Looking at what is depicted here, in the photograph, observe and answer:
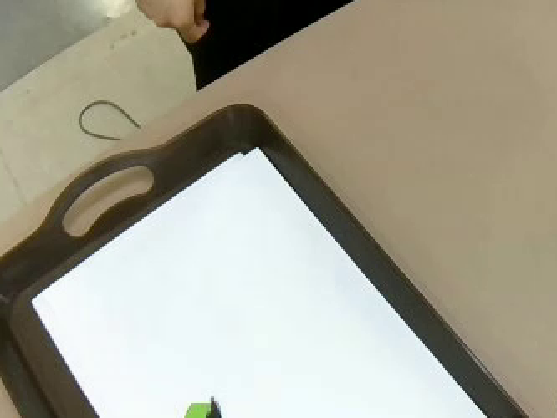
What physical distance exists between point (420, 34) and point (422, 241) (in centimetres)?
21.2

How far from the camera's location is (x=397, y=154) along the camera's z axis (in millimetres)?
494

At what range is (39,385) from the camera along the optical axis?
42.9cm

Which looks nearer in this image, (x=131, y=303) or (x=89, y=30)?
(x=131, y=303)

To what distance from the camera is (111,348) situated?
1.439 ft

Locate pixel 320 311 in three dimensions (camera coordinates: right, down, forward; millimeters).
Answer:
(30, 75, 438)

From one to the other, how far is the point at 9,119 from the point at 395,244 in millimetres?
1464

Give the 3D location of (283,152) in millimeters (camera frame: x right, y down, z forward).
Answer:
(4, -44, 478)

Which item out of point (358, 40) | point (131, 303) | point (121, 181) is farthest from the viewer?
point (358, 40)

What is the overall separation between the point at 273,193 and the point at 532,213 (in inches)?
8.34

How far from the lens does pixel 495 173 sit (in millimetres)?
480

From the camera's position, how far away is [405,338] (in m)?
0.424

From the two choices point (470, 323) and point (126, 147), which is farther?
point (126, 147)

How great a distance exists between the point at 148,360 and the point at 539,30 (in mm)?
469

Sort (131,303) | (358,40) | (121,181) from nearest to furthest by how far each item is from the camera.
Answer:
(131,303) < (121,181) < (358,40)

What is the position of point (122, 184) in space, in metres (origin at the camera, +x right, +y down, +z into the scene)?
(-0.129, -0.020, 0.490)

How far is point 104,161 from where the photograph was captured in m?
0.482

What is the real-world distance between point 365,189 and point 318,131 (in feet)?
0.221

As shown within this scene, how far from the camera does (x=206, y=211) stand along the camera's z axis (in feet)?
1.575

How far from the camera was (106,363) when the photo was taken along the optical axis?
43.4cm

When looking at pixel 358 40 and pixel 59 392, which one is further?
pixel 358 40

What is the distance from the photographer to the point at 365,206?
476mm

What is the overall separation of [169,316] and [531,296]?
0.276 metres
